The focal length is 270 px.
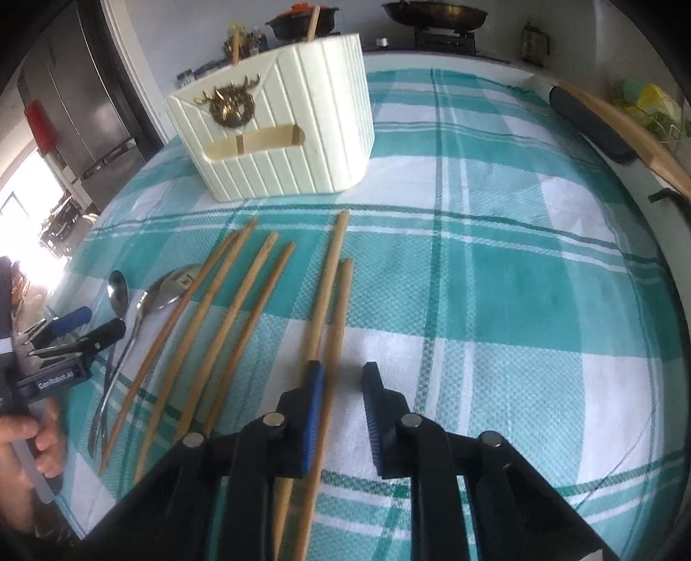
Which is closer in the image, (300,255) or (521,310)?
(521,310)

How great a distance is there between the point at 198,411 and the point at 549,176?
0.344 metres

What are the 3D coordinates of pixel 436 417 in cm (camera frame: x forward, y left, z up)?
(11.0, -4.4, -5.5)

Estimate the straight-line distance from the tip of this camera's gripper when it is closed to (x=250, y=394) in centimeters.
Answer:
5.2

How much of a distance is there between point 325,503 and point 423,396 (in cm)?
7.0

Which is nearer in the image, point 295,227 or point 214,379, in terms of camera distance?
point 214,379

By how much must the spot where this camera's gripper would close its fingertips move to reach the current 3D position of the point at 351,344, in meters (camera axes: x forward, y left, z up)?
(0.008, -0.004, 0.013)

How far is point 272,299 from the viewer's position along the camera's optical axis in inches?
6.34

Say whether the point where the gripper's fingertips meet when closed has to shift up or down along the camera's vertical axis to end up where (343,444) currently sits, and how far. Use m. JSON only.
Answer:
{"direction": "down", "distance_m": 0.032}

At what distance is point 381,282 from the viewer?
0.504 feet

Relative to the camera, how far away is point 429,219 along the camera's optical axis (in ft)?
0.568

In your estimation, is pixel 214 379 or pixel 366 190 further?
pixel 366 190

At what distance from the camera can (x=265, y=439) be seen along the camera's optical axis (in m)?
0.069

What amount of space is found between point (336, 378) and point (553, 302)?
137mm

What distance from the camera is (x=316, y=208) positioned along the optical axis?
199 millimetres

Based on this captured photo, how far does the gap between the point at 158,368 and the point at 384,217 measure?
0.193 metres

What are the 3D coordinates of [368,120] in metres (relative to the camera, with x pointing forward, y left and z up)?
(0.211, -0.026, 0.169)

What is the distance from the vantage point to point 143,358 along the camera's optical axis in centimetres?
15.3

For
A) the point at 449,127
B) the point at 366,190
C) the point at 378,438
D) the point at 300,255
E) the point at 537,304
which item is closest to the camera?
the point at 378,438

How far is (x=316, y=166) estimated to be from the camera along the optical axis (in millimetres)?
184

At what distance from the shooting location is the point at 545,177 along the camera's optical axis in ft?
0.587

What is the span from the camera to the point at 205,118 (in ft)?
0.494

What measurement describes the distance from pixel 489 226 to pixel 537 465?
6.06 inches

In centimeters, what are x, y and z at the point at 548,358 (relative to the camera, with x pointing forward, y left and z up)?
(10.9, -11.2, -3.2)

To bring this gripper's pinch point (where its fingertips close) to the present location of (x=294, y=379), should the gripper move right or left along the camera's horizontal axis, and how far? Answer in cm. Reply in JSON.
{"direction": "left", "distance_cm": 2.5}

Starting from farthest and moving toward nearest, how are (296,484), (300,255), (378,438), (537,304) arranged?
(300,255)
(537,304)
(296,484)
(378,438)

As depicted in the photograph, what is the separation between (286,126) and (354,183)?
75 mm
